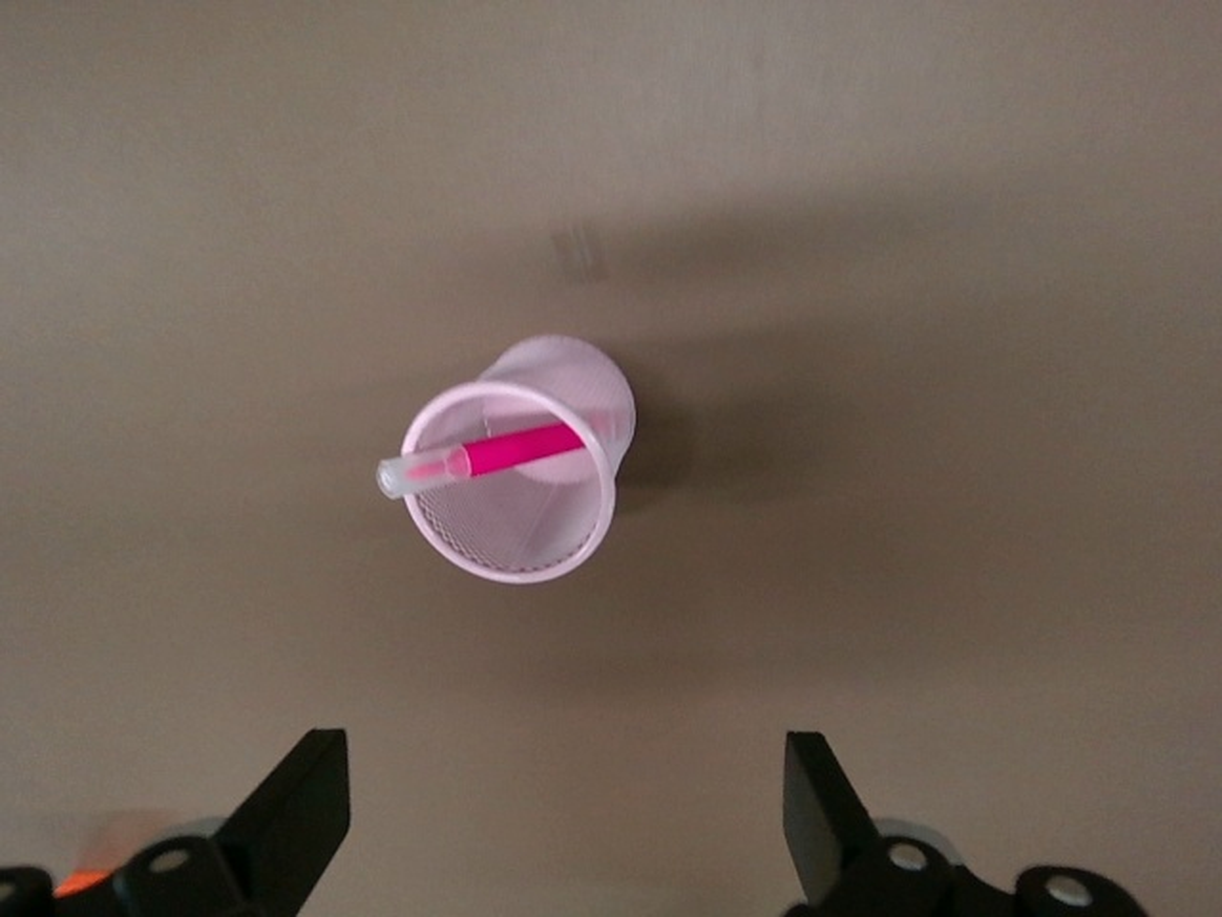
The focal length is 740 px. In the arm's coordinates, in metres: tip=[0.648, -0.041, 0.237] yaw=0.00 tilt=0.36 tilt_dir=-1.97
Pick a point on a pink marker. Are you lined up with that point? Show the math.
Pink marker: at (413, 472)
Going straight down, the gripper lands at: (663, 399)
Error right in the picture ≈ -0.088 m
Error up in the picture ≈ 0.006 m, after correcting for the viewing angle (in raw pixels, the point is below the landing spot)
Picture right, in the arm's axes = (cos(yaw), sin(yaw)) = (cos(0.00), sin(0.00)) = (1.000, 0.000)
Picture up, in the arm's axes = (-sin(yaw), cos(yaw)) = (0.000, 1.000)
Move = error right × picture right + error up × picture up = -0.088 × (1.000, 0.000) + 0.006 × (0.000, 1.000) = (-0.088, 0.006) m
Goal = tip + move = (0.648, -0.041) + (-0.088, 0.006) = (0.560, -0.035) m
Distance to move = √((-0.088)² + 0.006²) = 0.088 m
Lined up (within 0.02 m)? 0.088 ≥ 0.02, so no
